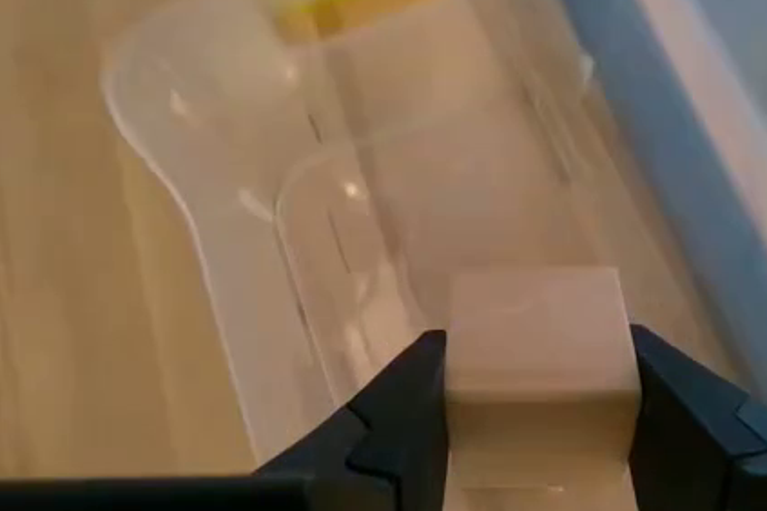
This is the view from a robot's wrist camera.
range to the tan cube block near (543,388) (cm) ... 8.7
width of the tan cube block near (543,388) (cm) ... 2.9
